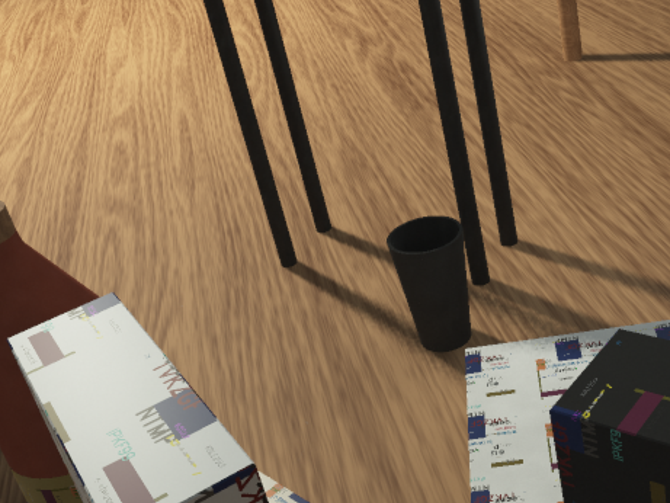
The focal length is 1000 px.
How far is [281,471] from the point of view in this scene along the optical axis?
0.80 meters

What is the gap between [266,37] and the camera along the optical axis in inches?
41.01

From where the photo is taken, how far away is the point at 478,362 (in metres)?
0.77

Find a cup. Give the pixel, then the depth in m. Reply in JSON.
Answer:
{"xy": [433, 279], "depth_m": 0.843}

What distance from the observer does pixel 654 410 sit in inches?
17.77

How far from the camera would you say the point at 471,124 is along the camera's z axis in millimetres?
1328

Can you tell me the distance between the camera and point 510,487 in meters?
0.64

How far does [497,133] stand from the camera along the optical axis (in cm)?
96.6

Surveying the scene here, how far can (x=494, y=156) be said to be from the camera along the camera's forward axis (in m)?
0.98
